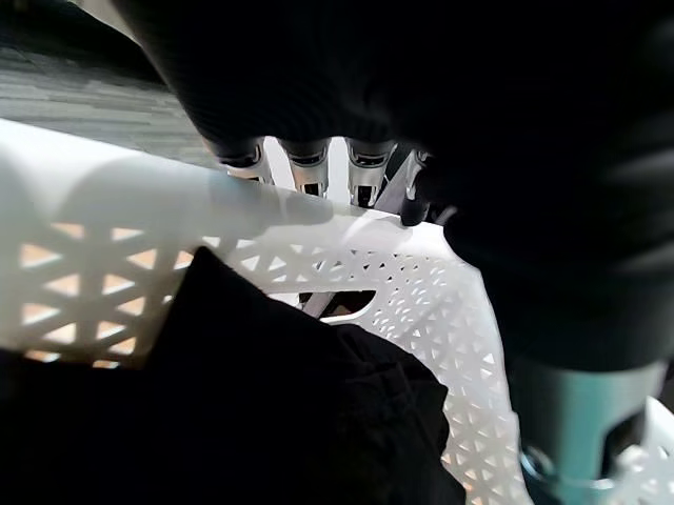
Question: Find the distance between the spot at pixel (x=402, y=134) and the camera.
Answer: 6.6 cm

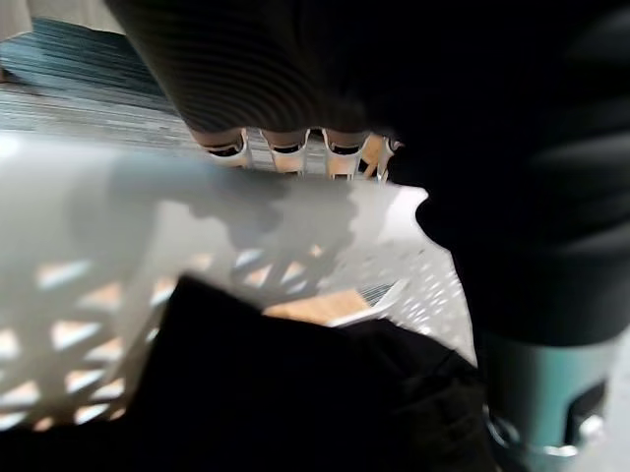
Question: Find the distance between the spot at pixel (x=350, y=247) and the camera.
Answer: 16.5 cm

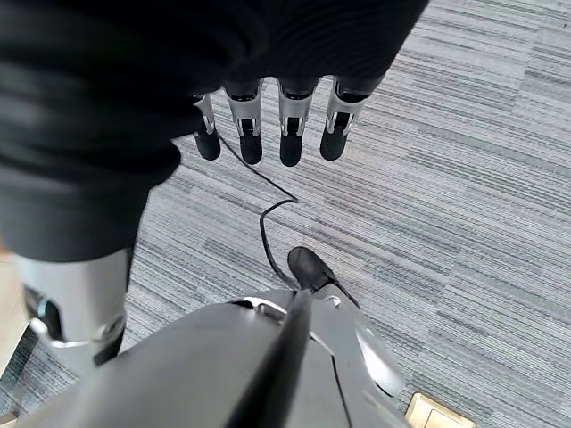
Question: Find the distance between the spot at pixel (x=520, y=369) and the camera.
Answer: 51.2 cm

